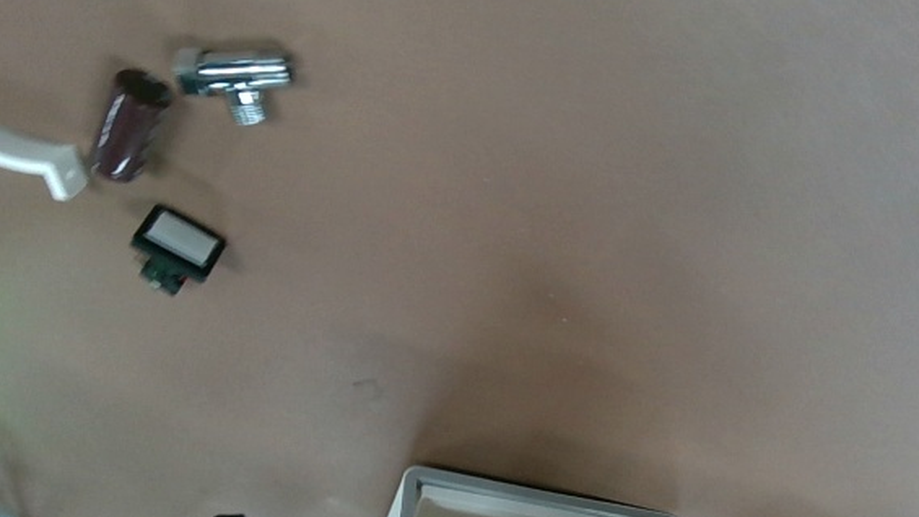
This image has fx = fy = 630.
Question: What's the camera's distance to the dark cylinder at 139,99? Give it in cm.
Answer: 33.3 cm

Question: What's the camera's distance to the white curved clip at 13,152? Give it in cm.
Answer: 36.8 cm

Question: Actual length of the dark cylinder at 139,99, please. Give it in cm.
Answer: 6.5 cm

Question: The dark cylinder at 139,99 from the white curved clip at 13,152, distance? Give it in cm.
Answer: 10.1 cm

